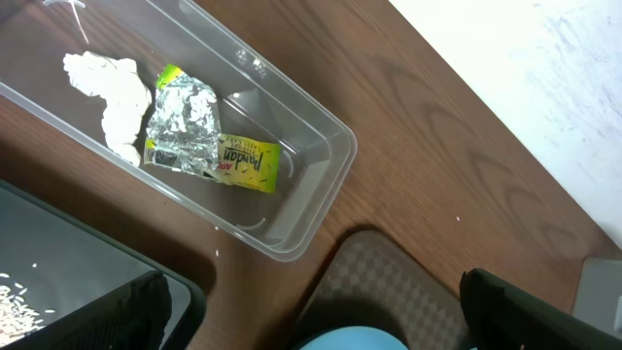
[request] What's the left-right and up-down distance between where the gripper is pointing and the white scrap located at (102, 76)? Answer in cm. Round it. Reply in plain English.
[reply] Just 18 centimeters left and 3 centimeters up.
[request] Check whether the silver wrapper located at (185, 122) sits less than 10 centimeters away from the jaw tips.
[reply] no
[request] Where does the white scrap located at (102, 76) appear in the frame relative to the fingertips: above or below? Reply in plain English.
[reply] The white scrap located at (102, 76) appears above the fingertips in the frame.
